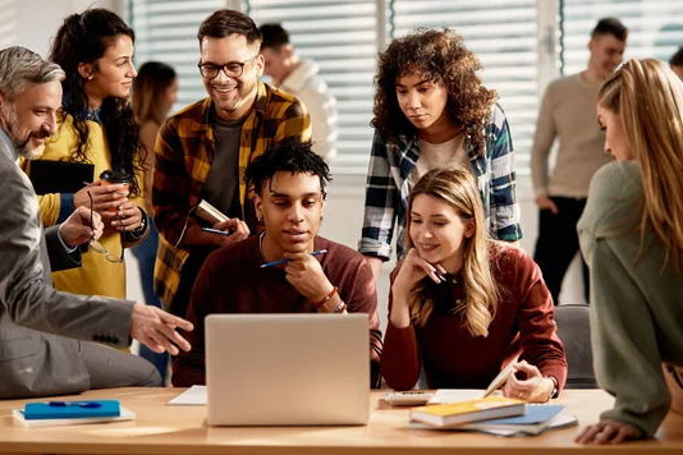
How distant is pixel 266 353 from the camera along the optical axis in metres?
2.13

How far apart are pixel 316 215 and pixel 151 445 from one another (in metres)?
0.99

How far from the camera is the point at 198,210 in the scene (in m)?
3.16

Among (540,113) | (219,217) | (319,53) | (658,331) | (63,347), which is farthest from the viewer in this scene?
(319,53)

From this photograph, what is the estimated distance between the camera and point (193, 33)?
6855 mm

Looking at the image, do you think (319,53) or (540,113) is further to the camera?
(319,53)

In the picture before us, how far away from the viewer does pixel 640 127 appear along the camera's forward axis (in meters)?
2.06

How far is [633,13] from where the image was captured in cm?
594

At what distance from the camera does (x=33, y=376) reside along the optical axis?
8.20 feet

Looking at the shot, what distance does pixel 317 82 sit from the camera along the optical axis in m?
5.98

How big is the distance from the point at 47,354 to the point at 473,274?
106 centimetres

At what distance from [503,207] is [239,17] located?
1004 millimetres

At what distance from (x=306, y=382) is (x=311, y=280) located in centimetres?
61

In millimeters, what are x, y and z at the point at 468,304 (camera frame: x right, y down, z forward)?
(318, 193, 2672)

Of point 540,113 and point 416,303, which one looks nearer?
point 416,303

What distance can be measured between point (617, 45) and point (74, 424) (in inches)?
148

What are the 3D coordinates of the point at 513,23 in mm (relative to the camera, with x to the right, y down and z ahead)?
(987, -1171, 6124)

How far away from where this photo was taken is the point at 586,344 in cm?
293

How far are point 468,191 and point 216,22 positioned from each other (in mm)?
993

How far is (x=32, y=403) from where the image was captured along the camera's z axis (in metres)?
2.36

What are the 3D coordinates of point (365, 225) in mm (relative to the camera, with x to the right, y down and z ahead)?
(72, -6, 3267)

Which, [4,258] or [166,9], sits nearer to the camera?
[4,258]

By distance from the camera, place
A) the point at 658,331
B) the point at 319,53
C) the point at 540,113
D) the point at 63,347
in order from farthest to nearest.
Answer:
1. the point at 319,53
2. the point at 540,113
3. the point at 63,347
4. the point at 658,331
